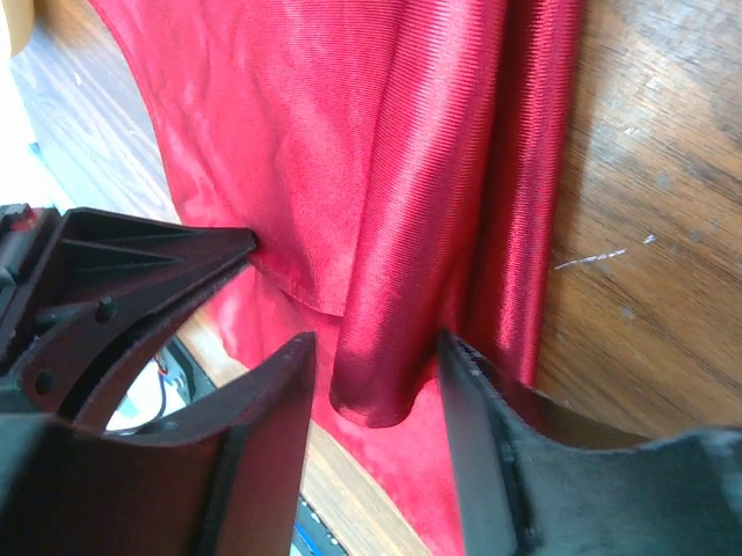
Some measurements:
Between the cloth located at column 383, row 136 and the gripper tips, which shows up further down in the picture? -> In the picture, the gripper tips appear further down.
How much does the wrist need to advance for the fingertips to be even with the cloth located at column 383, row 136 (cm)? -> That'd be 1.8cm.
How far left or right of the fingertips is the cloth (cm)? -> Roughly 0.2cm to the right.
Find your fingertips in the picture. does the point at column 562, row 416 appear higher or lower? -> The point at column 562, row 416 is lower in the picture.
